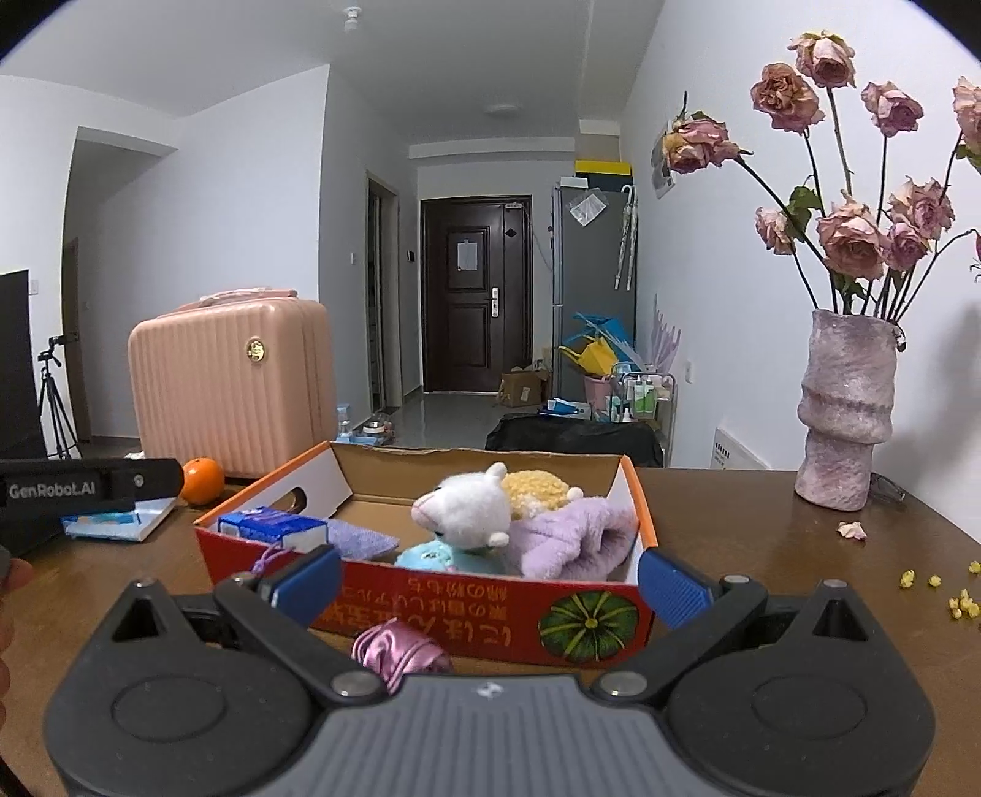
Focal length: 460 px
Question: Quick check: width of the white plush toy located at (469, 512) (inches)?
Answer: about 2.4 in

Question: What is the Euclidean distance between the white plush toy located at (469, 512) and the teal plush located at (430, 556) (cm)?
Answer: about 7.4 cm

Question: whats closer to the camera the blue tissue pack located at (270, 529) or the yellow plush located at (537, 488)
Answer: the blue tissue pack

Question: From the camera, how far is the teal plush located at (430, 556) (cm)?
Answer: about 32.1 cm

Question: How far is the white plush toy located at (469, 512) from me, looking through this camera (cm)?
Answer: about 26.8 cm

